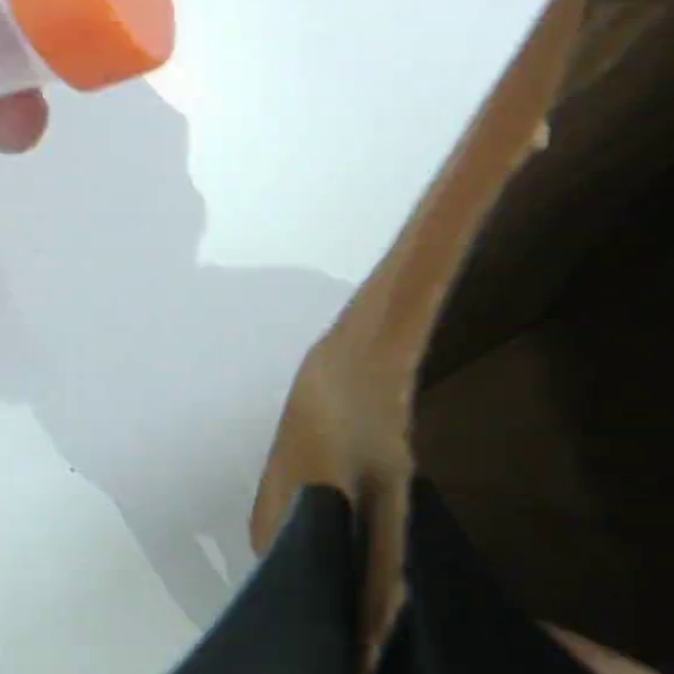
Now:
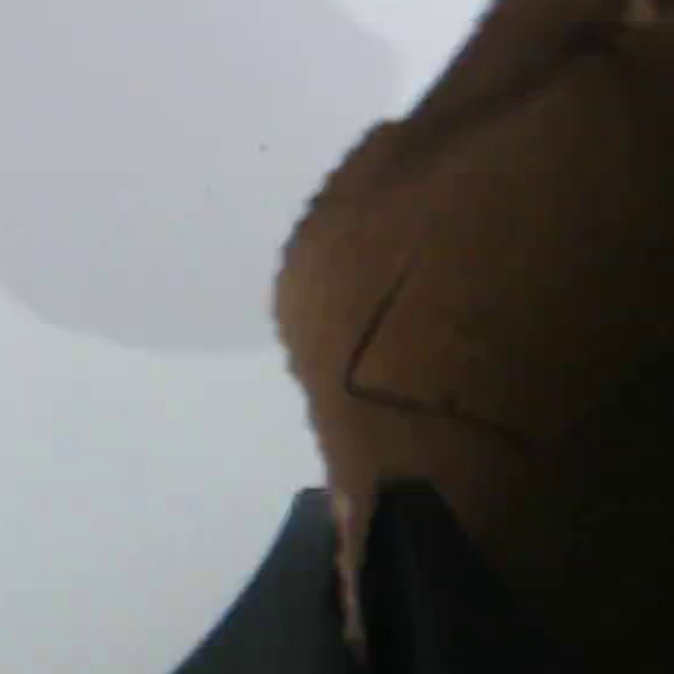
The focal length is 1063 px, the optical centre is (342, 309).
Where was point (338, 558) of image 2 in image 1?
on the gripper
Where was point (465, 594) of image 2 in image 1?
on the gripper
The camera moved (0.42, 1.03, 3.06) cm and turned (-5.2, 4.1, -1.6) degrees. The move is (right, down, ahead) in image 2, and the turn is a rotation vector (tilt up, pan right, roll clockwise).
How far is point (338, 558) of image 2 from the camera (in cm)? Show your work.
Same point in image 1: it moves with the camera, so can't triangulate
Depth by eye ≈ 9.8 cm
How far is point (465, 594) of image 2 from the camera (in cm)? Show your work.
Same point in image 1: it moves with the camera, so can't triangulate
Depth by eye ≈ 9.0 cm
